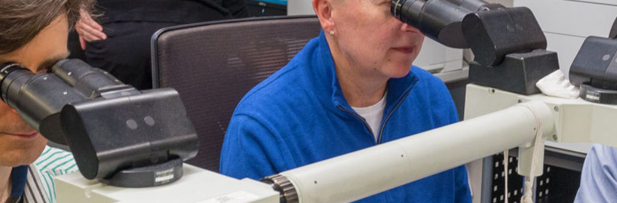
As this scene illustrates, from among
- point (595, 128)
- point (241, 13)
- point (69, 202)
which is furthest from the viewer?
point (241, 13)

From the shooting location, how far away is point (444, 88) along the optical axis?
177 cm

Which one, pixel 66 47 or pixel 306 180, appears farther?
pixel 66 47

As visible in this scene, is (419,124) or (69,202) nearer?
(69,202)

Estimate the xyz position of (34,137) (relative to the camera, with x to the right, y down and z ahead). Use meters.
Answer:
(-0.28, 0.04, 1.01)

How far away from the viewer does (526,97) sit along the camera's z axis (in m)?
0.90

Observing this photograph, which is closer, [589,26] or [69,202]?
[69,202]

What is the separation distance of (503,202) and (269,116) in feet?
4.49

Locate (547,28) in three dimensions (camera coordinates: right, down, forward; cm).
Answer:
(76, -23, 320)

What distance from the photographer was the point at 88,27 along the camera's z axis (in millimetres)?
2641

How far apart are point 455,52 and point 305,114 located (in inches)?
81.2

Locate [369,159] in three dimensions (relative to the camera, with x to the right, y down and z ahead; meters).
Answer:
(0.05, 0.04, 0.75)

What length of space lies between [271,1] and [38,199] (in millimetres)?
2819

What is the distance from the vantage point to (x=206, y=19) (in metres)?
2.84

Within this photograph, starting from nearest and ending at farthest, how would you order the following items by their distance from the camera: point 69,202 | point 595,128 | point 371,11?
point 69,202 → point 595,128 → point 371,11

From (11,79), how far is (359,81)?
0.88 metres

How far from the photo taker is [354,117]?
1.59 meters

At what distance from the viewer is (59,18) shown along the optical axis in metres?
1.01

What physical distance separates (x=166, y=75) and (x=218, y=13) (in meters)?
1.15

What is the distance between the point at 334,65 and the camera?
5.31ft

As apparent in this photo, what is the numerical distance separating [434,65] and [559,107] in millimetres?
2594

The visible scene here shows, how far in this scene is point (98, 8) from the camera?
9.29 feet

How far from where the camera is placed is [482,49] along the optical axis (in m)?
0.93
